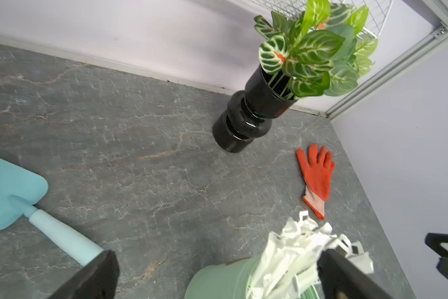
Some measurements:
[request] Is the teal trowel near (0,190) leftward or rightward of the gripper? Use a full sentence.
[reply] To reach the teal trowel near (0,190), the hand has to go left.
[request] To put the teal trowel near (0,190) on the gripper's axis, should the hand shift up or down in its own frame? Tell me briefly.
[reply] It's down in the gripper's frame.
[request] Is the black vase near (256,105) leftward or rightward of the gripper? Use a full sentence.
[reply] To reach the black vase near (256,105), the hand has to go right.
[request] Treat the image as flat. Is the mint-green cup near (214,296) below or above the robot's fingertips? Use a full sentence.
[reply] The mint-green cup near (214,296) appears below the robot's fingertips in the image.
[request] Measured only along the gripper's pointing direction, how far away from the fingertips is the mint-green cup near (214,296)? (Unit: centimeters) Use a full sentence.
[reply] For the fingertips to be even with the mint-green cup near (214,296), the arm must advance 7.8 cm.
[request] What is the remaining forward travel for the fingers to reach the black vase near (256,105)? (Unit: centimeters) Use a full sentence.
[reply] The fingertips would come level with the black vase near (256,105) after a forward move of 29.7 cm.
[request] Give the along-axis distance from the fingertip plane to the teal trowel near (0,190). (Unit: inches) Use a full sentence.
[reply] Depth-wise, along the approach, the teal trowel near (0,190) lies in front of the fingers by 5.8 in.
